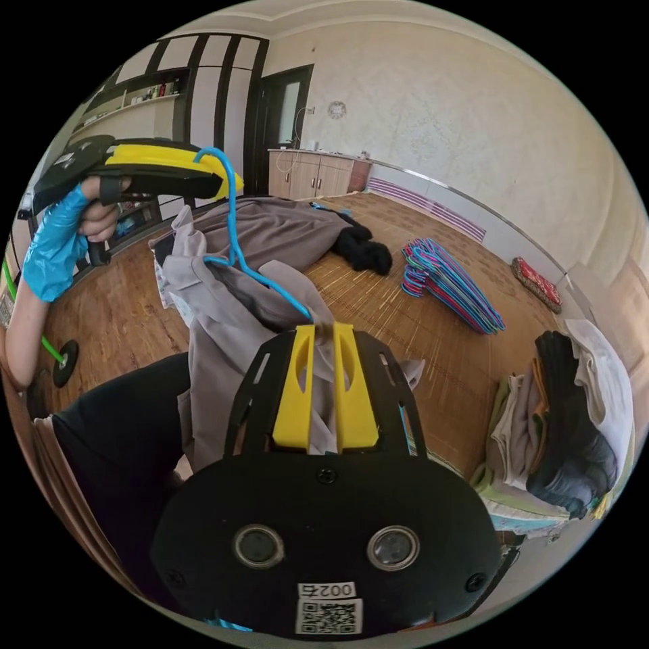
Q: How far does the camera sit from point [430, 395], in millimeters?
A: 355 mm
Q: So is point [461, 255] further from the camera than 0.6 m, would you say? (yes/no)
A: Yes
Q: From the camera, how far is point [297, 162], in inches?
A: 67.7 in
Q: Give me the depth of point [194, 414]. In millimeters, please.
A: 230 mm
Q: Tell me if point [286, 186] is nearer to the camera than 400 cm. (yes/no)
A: Yes
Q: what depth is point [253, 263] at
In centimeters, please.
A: 46.4 cm
